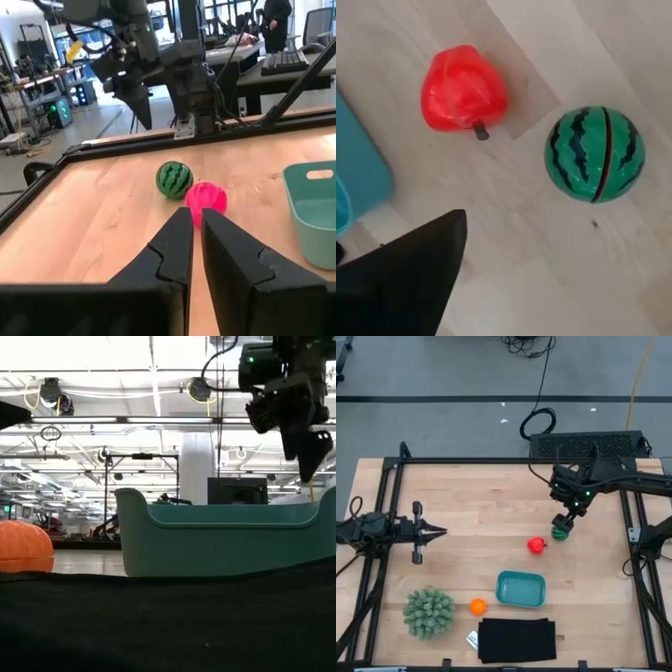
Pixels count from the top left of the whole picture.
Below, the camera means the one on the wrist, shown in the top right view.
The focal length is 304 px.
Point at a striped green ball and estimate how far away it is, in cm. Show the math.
Pixel: (594, 153)
Edges: (550, 131), (637, 175)
Size in the image = sqrt((637 - 550)^2 + (175 - 131)^2) = 97 px
Real size ≈ 5.6 cm
Depth = focal length * real size / size in the image = 304 * 5.6 / 97 = 17.6 cm
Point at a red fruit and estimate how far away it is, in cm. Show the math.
Pixel: (463, 88)
Edges: (422, 82), (507, 99)
Size in the image = sqrt((507 - 422)^2 + (99 - 82)^2) = 87 px
Real size ≈ 5.5 cm
Depth = focal length * real size / size in the image = 304 * 5.5 / 87 = 19.2 cm
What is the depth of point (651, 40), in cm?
19.4
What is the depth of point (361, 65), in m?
0.251
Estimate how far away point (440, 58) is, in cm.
19.5
